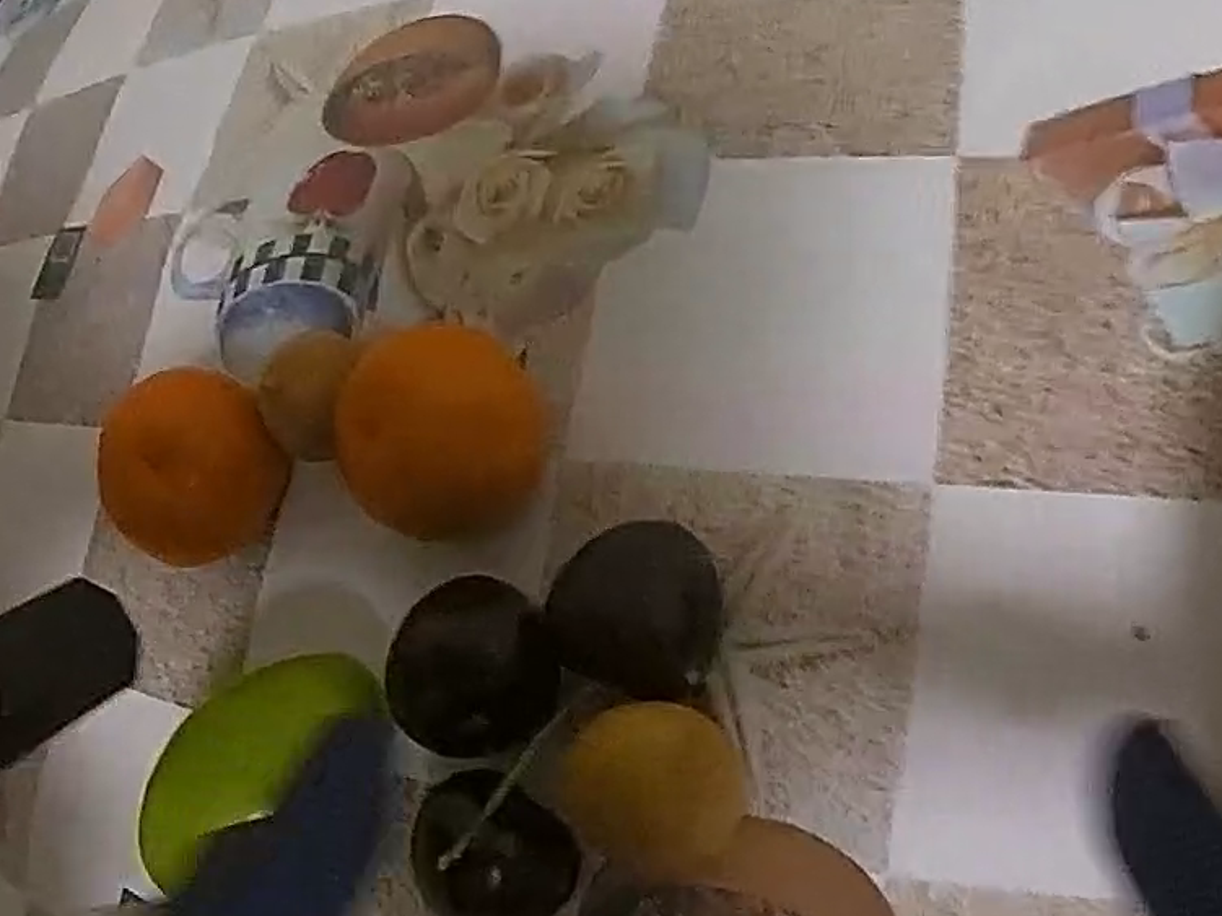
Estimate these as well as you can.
Q: Which side of the orange at (194,474) do I nudge, left or right, so it ends up farther from the middle of the image?
A: Right
Q: Seen from the camera, is the motion right or left when the hand shifts sideways from where the orange at (194,474) is to where the small yellow fruit at (656,789) is?
A: Right
Q: With y measured upward from the image's bottom edge, is the y of the small yellow fruit at (656,789) less than the y of the orange at (194,474)?
A: Yes
Q: Cropping away the upper part of the picture bit by bit, which of the orange at (194,474) or the small yellow fruit at (656,789) is the last to remain?
A: The small yellow fruit
